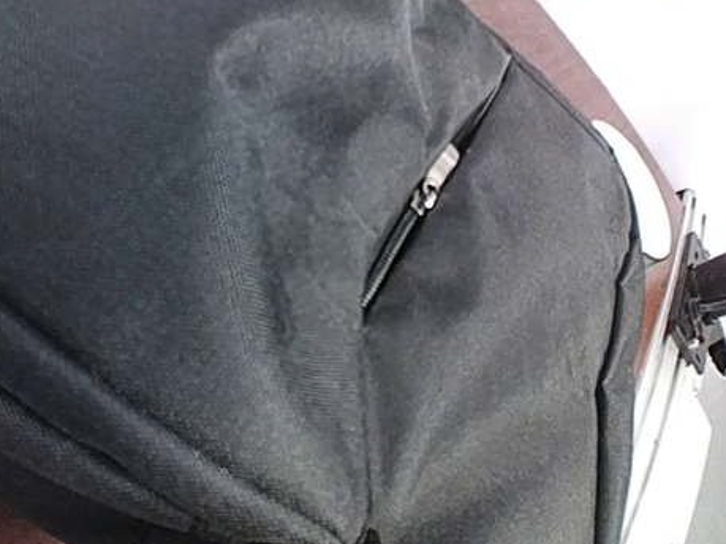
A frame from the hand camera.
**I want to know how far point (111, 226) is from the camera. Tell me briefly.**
Looks like 7.0 cm.

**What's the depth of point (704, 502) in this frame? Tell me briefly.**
About 38.5 cm from the camera.

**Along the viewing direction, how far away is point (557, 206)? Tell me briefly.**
The depth is 21.2 cm.

